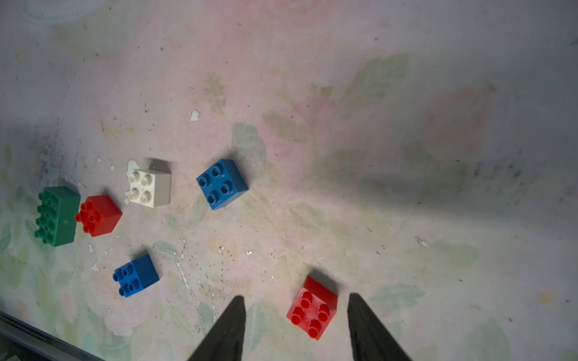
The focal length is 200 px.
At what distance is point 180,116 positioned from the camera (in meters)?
0.211

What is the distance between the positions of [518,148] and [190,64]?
0.278 meters

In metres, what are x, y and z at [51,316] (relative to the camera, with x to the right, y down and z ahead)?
(-0.358, 0.184, 0.304)

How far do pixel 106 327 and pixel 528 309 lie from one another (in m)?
0.442

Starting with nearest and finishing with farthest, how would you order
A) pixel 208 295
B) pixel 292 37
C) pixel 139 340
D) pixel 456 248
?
pixel 456 248 < pixel 292 37 < pixel 208 295 < pixel 139 340

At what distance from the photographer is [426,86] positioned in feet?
0.490

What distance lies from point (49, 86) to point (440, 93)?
446 mm

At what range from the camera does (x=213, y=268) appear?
0.214 m

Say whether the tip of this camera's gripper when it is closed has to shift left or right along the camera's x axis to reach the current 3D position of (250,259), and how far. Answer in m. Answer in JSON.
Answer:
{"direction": "left", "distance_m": 0.040}

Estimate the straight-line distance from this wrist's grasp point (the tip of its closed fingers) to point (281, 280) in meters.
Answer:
0.104

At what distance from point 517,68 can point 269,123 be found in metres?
0.178

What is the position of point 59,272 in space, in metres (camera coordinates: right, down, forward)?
(-0.332, 0.116, 0.291)

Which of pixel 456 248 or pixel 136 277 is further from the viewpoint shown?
pixel 136 277

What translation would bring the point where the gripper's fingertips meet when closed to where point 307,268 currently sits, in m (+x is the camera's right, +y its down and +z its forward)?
(0.015, 0.020, 0.090)

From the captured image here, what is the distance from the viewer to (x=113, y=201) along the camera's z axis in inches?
9.79

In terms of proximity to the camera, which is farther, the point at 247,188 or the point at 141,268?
the point at 141,268

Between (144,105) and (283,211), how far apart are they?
0.191m

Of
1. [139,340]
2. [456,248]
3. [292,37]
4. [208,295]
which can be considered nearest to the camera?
[456,248]

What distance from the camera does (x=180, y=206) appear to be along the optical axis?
0.220m

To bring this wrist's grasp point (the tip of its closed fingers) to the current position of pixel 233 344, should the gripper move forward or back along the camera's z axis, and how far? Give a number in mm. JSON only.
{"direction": "back", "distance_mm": 18}

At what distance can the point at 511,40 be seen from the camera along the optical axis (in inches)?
5.29

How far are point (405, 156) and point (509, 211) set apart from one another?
76mm

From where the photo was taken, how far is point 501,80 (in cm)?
13.7

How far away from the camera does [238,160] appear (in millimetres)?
196

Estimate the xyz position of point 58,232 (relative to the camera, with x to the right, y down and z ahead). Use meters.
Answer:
(-0.293, 0.056, 0.257)

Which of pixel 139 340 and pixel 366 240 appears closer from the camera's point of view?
pixel 366 240

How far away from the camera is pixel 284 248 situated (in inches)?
7.46
